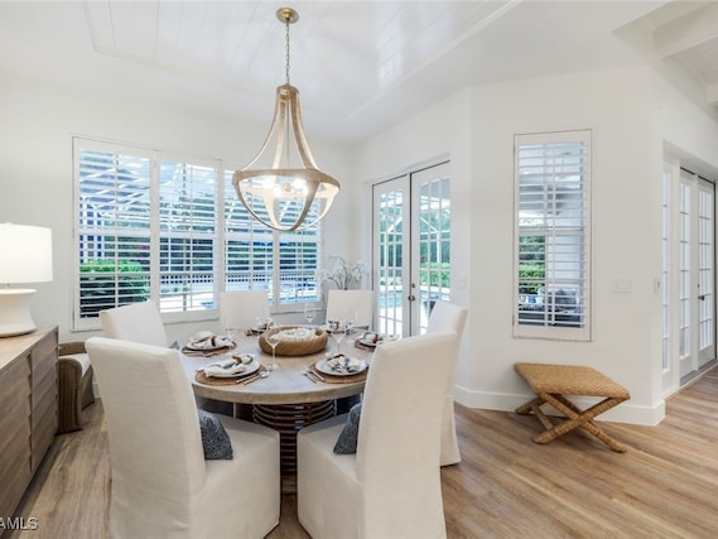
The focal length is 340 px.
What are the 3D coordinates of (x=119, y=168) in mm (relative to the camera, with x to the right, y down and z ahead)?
(-2292, -966, 3260)

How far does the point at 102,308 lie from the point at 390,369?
3193 millimetres

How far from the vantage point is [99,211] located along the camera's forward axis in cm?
318

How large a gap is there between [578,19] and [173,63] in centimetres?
292

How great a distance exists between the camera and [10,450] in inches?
63.4

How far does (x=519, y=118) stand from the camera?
2.94m

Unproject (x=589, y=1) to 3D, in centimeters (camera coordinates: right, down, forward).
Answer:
(136, -158, 204)

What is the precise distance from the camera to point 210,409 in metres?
2.24

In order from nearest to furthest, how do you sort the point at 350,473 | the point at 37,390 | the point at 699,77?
the point at 350,473
the point at 37,390
the point at 699,77

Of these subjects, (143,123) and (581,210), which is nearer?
(581,210)

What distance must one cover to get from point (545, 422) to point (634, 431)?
739 mm

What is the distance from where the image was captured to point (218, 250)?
12.4ft

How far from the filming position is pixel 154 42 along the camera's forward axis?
2.44 metres

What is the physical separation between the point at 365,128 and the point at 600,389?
3402 mm

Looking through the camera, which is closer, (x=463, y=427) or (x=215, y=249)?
(x=463, y=427)

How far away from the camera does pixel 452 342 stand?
1.44 meters

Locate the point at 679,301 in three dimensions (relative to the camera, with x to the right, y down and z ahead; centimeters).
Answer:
(323, 32, 351)

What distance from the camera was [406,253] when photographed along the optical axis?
3980 millimetres

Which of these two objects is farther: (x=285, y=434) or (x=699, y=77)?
(x=699, y=77)

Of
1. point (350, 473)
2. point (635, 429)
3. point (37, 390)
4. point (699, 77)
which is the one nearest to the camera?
point (350, 473)

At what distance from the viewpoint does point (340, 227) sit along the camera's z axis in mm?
4673

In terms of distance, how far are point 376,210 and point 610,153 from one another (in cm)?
251

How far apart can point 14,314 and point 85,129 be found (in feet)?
6.28
